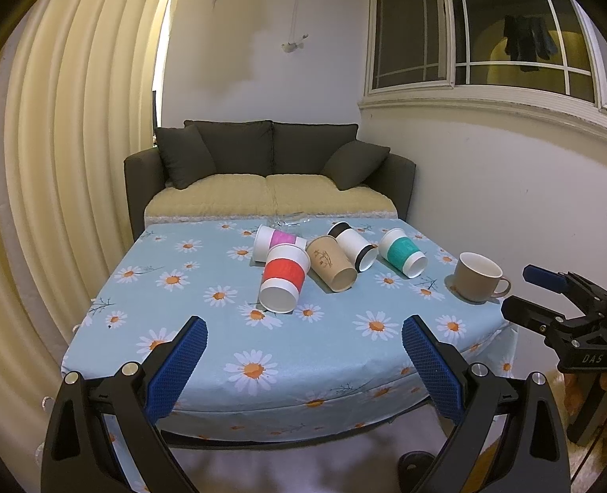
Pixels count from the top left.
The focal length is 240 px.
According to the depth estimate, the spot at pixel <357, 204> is one thousand fifty-four millimetres from the camera.
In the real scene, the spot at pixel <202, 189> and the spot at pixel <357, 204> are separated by six hundred ninety-three millimetres, point to point.
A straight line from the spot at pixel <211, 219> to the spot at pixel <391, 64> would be one thousand three hundred thirty-seven millimetres long.
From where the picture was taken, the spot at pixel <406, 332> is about one hundred six millimetres away.
